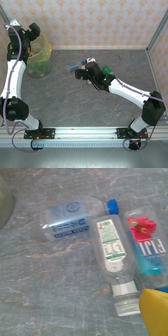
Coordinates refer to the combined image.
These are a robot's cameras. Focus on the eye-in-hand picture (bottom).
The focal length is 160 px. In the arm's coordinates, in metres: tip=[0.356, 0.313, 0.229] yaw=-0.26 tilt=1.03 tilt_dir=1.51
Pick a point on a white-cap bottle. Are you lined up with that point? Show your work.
White-cap bottle: pixel (112, 250)
Spot straight below the gripper: (100, 319)
Offset right in the picture ~ 0.036 m
Offset up in the picture ~ 0.093 m
Picture right, in the arm's axes = (cos(yaw), sin(yaw)) = (cos(-0.26), sin(-0.26)) = (0.966, -0.257)
Picture up, in the arm's axes = (-sin(yaw), cos(yaw)) = (0.257, 0.966)
Move = offset right * picture right + offset up * picture up = 0.036 * (0.966, -0.257) + 0.093 * (0.257, 0.966) = (0.059, 0.081) m
New position = tip + move = (0.356, 0.313) + (0.059, 0.081) = (0.415, 0.394) m
Length of the move = sqrt(0.059**2 + 0.081**2) = 0.100 m
Lined up (within 0.02 m)? 0.100 >= 0.02, so no
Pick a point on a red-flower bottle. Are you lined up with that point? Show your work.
Red-flower bottle: pixel (149, 246)
Spot straight below the gripper: (100, 319)
Offset right in the picture ~ 0.091 m
Offset up in the picture ~ 0.097 m
Picture right, in the arm's axes = (cos(yaw), sin(yaw)) = (cos(-0.26), sin(-0.26)) = (0.966, -0.257)
Picture up, in the arm's axes = (-sin(yaw), cos(yaw)) = (0.257, 0.966)
Move = offset right * picture right + offset up * picture up = 0.091 * (0.966, -0.257) + 0.097 * (0.257, 0.966) = (0.113, 0.070) m
New position = tip + move = (0.356, 0.313) + (0.113, 0.070) = (0.469, 0.383) m
Length of the move = sqrt(0.113**2 + 0.070**2) = 0.133 m
Lined up (within 0.02 m)? 0.133 >= 0.02, so no
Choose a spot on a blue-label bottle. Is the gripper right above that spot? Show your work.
Blue-label bottle: pixel (72, 219)
Spot straight below the gripper: (100, 319)
Offset right in the picture ~ -0.028 m
Offset up in the picture ~ 0.169 m
Picture right, in the arm's axes = (cos(yaw), sin(yaw)) = (cos(-0.26), sin(-0.26)) = (0.966, -0.257)
Picture up, in the arm's axes = (-sin(yaw), cos(yaw)) = (0.257, 0.966)
Move = offset right * picture right + offset up * picture up = -0.028 * (0.966, -0.257) + 0.169 * (0.257, 0.966) = (0.016, 0.170) m
New position = tip + move = (0.356, 0.313) + (0.016, 0.170) = (0.372, 0.483) m
Length of the move = sqrt(0.016**2 + 0.170**2) = 0.171 m
Lined up (within 0.02 m)? 0.171 >= 0.02, so no
